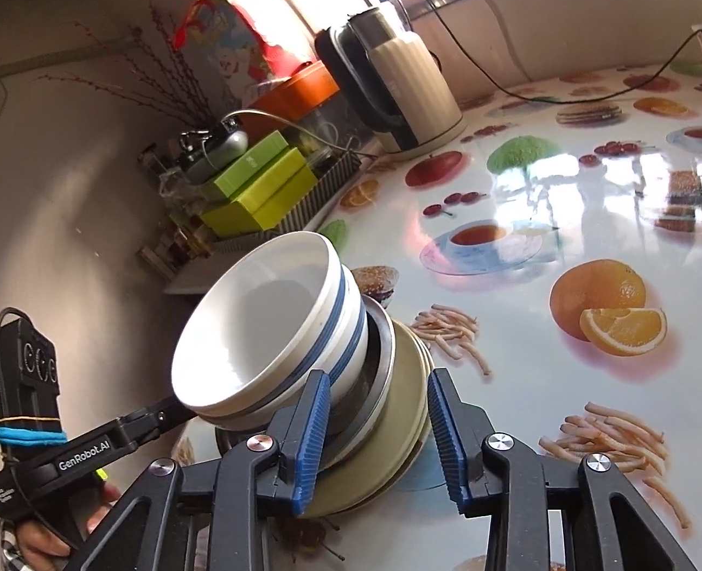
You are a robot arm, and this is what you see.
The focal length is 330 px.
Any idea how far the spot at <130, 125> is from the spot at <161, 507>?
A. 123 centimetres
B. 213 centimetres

A

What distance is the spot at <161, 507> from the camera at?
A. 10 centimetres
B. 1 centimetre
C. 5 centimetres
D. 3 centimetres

C

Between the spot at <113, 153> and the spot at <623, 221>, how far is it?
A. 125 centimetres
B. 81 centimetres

A

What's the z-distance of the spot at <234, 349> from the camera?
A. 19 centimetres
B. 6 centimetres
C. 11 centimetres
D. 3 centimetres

A

